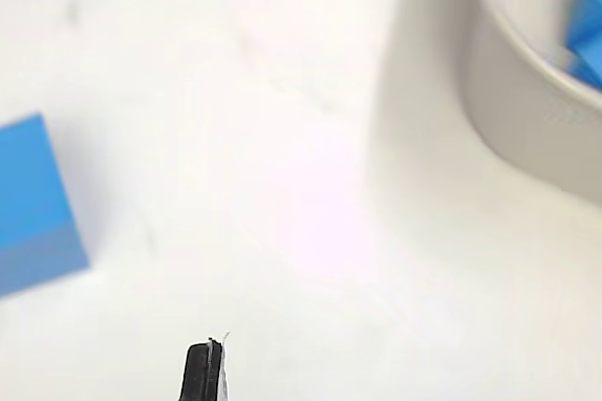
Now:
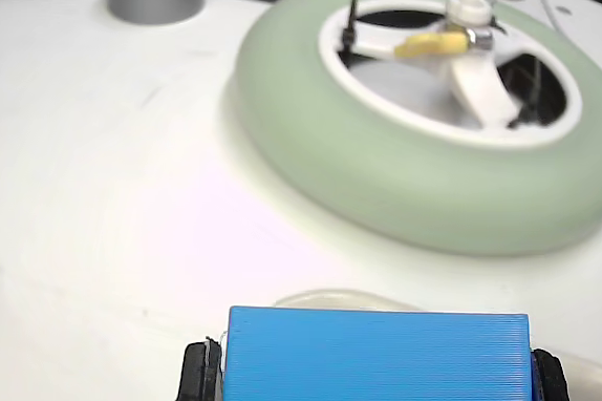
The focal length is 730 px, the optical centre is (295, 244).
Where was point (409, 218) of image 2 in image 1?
out of view
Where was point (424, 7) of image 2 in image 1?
out of view
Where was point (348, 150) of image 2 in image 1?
out of view
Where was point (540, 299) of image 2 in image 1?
out of view
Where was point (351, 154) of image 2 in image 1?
out of view
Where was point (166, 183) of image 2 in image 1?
out of view
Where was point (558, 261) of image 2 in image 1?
out of view
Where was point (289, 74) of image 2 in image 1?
out of view
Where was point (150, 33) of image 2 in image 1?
out of view
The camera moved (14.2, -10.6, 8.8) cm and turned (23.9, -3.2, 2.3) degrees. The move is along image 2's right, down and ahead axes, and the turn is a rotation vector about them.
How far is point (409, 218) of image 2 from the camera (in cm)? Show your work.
Same point in image 1: out of view, so can't triangulate
Depth by eye ≈ 40.5 cm
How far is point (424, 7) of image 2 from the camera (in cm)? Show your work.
Same point in image 1: out of view, so can't triangulate
Depth by eye ≈ 53.0 cm
